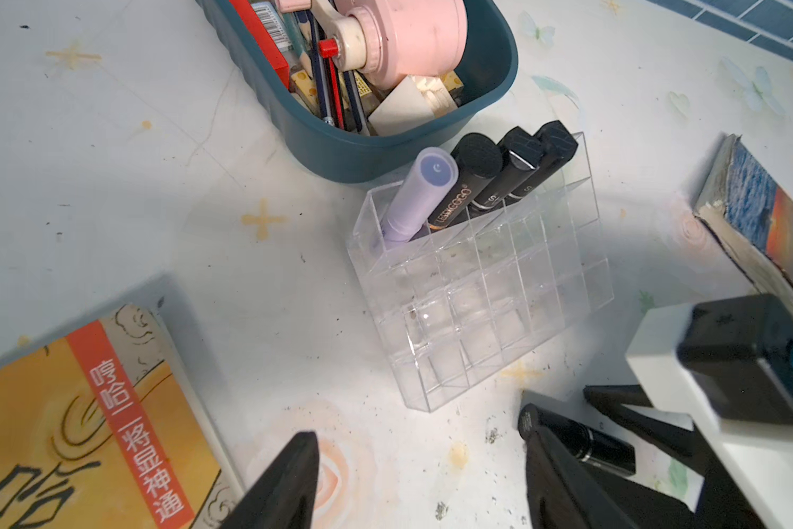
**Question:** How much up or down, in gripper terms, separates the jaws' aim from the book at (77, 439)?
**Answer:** 4 centimeters down

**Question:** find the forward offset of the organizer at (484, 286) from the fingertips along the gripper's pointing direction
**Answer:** 14 centimeters

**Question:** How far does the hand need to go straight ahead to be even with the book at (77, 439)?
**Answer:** 3 centimeters

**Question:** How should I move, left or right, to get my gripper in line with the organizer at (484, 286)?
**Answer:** right

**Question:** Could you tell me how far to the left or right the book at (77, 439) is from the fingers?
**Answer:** 13 centimeters to the left

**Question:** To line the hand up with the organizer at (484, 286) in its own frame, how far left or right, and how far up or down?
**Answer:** 4 centimeters to the right; 5 centimeters down

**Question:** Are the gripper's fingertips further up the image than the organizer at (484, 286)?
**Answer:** no

